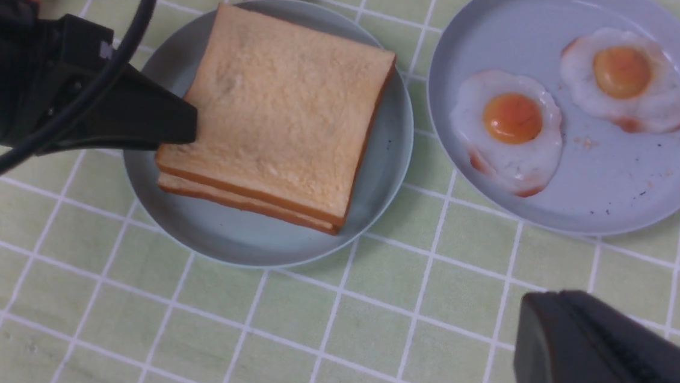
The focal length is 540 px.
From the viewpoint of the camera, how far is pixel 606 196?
0.350 metres

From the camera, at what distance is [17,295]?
1.113 feet

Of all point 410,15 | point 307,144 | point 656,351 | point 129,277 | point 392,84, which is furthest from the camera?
point 410,15

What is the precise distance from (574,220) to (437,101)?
0.115m

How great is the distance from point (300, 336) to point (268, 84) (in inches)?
6.08

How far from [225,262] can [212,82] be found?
10.9cm

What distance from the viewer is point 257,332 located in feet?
1.082

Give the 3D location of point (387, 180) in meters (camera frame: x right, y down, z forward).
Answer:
(0.031, -0.007, 0.350)

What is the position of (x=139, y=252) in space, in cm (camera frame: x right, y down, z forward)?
(-12.7, 3.8, 34.6)

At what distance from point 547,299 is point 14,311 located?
0.338 m

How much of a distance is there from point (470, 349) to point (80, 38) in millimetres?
262

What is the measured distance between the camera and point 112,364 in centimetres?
32.5

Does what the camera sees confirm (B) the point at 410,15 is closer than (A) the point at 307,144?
No

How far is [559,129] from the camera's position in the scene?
1.183 feet

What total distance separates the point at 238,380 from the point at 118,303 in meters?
0.089

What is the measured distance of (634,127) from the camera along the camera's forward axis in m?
0.361

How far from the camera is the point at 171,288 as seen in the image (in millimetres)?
339

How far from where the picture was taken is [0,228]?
1.159 feet

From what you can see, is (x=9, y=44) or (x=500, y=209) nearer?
(x=9, y=44)

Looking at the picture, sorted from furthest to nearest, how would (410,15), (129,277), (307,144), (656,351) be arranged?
(410,15)
(129,277)
(307,144)
(656,351)

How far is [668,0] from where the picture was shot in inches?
15.71

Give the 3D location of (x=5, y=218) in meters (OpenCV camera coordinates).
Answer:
(-0.217, 0.018, 0.355)

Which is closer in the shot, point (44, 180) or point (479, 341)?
point (479, 341)
